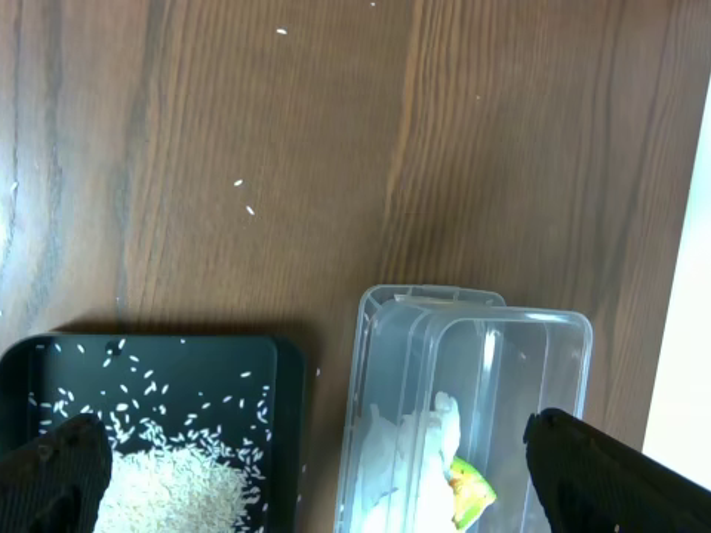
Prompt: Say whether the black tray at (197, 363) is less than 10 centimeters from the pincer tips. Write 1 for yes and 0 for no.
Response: 0

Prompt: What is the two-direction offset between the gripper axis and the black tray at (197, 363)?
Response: left 8.4 centimeters, down 14.3 centimeters

